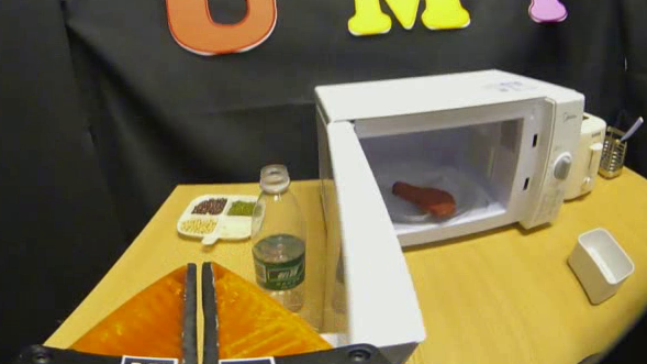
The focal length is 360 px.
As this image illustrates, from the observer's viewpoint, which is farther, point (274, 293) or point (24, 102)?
point (24, 102)

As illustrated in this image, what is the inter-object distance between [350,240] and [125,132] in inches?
29.03

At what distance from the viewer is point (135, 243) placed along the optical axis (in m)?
0.51

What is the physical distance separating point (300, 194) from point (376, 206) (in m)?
0.47

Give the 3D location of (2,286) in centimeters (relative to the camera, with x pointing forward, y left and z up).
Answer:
(50.1, 64.6, -31.9)

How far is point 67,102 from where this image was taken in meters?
0.59

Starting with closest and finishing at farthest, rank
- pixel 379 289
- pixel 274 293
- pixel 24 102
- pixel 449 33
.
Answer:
pixel 379 289 → pixel 274 293 → pixel 24 102 → pixel 449 33

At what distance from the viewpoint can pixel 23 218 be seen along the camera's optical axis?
1.772 ft

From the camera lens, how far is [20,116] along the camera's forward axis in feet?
1.63

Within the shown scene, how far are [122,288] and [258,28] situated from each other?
0.66 meters

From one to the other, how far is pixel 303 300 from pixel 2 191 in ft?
2.04

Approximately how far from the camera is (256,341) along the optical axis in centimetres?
9.5

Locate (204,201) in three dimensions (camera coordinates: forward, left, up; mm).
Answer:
(630, 218, -46)

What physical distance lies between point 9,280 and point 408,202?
820 mm

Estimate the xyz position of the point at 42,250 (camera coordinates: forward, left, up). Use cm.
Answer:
(59.1, 59.6, -21.5)

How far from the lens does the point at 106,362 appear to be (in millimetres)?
64

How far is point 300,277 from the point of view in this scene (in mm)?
382

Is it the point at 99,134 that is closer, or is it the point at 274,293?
the point at 274,293

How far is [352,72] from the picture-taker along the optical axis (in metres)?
0.79

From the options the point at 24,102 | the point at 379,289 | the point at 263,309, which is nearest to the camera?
the point at 263,309

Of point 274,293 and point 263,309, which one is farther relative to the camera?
point 274,293

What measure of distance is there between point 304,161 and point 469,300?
545 mm

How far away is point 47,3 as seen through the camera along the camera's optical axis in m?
0.48
